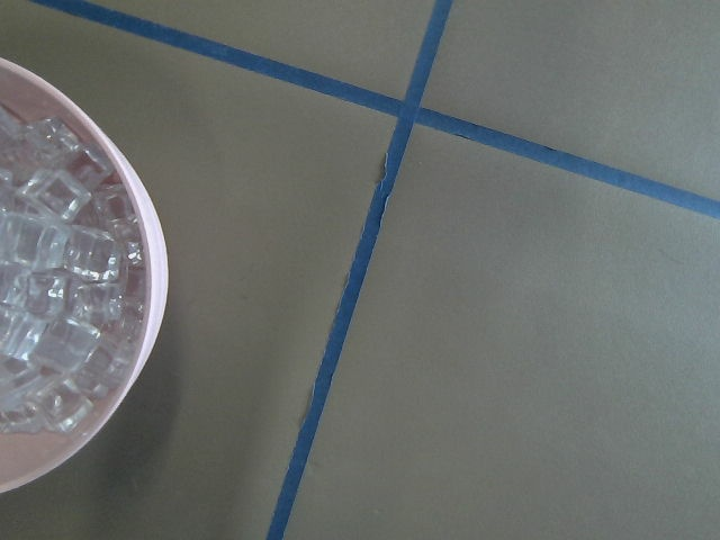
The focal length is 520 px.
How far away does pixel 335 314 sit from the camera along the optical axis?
0.32 m

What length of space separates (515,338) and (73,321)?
0.818 feet

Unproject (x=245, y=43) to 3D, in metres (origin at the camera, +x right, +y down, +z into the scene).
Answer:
(-0.070, -0.136, 0.314)

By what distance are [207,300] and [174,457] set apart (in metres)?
0.10

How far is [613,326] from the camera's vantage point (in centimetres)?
32.3

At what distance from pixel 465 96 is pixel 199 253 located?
0.618 ft

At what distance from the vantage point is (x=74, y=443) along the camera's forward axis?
0.23 m

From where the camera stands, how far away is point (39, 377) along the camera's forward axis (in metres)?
0.26

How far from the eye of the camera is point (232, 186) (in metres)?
0.32

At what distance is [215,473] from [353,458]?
0.09m

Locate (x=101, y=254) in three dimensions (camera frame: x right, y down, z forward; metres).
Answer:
(-0.133, -0.007, 0.266)

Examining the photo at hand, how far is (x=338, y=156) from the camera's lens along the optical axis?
317mm

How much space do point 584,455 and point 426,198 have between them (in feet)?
0.62

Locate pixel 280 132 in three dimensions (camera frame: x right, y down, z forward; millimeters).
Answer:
(-49, -83, 316)

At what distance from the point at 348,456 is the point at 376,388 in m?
0.05

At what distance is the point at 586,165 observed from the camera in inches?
12.54

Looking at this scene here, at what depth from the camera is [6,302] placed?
25.7 cm

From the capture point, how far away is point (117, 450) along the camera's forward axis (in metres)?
0.32
